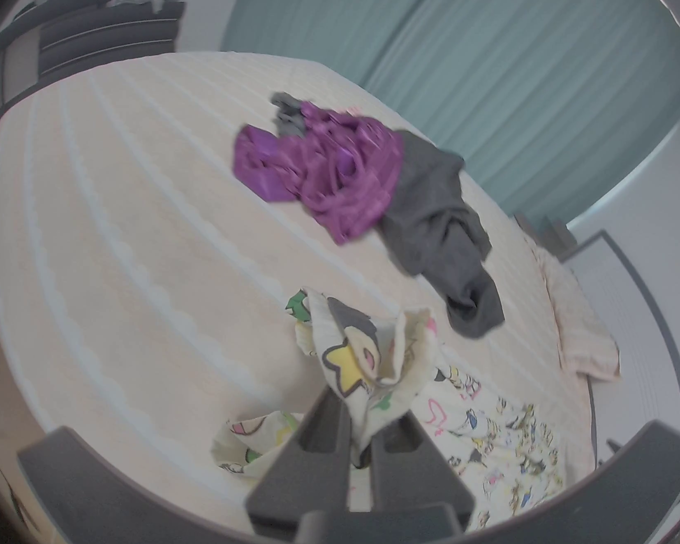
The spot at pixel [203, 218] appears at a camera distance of 20 cm.
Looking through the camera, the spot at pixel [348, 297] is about 23 cm away.
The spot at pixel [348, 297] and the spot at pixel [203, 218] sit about 17 cm from each other.
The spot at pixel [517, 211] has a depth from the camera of 122 cm.
